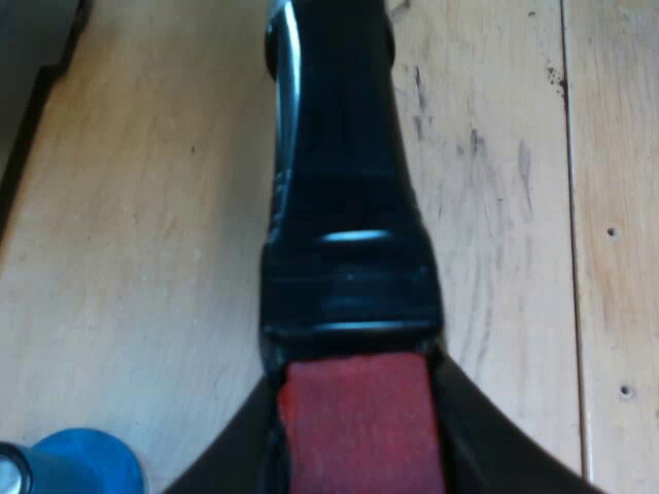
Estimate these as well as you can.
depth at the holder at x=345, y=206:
9.8 centimeters
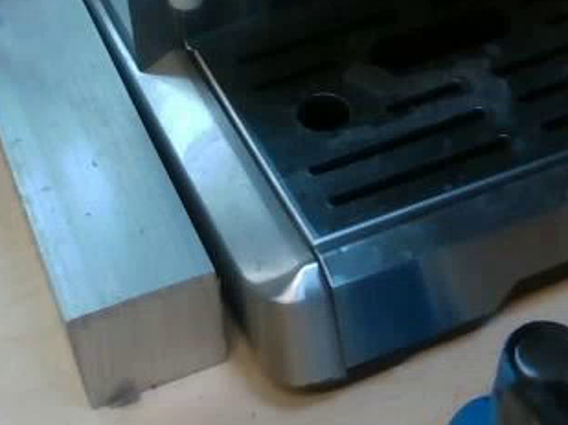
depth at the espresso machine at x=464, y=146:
38.0 centimeters
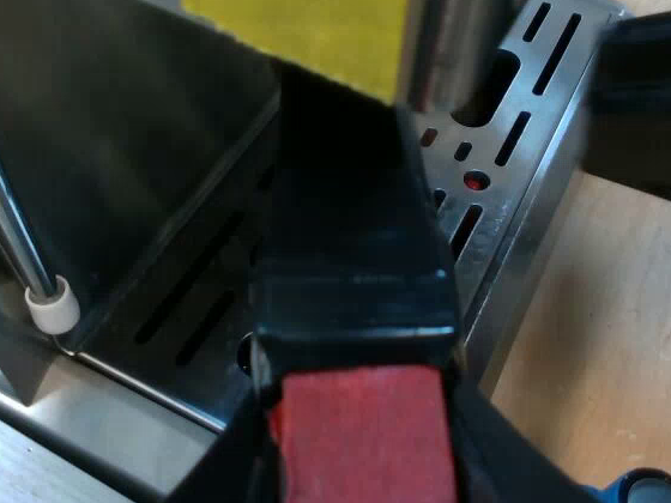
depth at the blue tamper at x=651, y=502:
20.9 centimeters
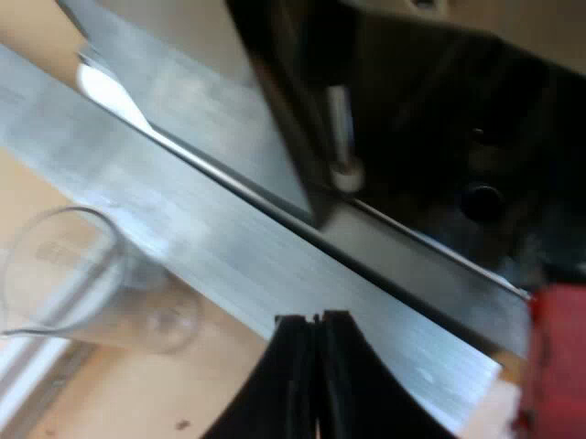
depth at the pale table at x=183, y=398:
30.5 centimeters
